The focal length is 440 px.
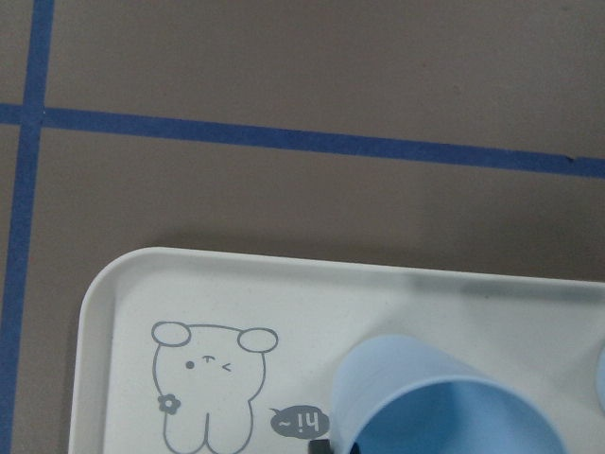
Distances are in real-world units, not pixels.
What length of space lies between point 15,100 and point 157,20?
78 mm

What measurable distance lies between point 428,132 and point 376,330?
0.100m

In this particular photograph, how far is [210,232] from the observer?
0.698 ft

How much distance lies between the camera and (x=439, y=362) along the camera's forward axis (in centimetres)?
19.3

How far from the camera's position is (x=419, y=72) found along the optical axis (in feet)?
0.716

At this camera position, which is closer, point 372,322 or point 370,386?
point 370,386

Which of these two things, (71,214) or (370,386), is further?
(71,214)

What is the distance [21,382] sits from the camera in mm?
207

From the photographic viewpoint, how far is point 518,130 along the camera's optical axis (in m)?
0.220

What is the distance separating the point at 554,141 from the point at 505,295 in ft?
0.268

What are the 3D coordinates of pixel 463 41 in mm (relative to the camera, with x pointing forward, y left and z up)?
(219, -80, 94)

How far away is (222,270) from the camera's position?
20.8cm

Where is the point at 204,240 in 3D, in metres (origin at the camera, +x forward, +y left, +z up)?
(0.213, 0.048, -0.005)

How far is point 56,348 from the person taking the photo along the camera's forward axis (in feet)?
0.683

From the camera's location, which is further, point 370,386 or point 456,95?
point 456,95

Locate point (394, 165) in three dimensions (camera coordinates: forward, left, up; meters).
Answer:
(0.217, -0.045, 0.031)

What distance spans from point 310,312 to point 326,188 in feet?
0.199

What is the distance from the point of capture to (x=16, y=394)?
8.15 inches

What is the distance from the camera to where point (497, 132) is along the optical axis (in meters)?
0.219

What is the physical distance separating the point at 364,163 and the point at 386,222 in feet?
0.102

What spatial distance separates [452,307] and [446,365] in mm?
33
